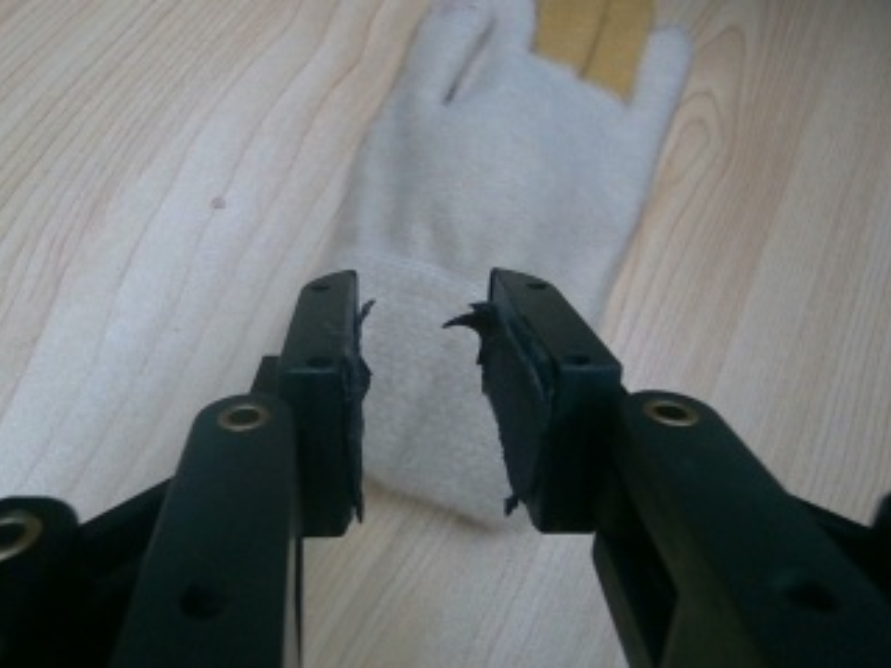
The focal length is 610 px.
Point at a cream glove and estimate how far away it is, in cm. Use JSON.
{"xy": [505, 168], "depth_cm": 15.7}
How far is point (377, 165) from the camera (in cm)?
17.8
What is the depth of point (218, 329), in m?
0.166
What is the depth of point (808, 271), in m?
0.191
